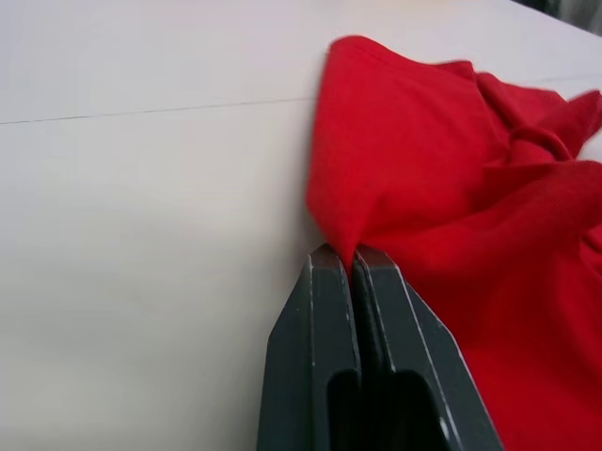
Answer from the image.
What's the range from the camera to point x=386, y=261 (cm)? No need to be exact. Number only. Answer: 7
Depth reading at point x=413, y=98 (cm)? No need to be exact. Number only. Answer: 20
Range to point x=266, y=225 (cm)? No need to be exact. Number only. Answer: 12
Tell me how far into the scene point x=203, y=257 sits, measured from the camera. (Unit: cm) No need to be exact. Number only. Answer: 10
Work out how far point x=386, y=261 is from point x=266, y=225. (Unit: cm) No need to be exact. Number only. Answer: 5
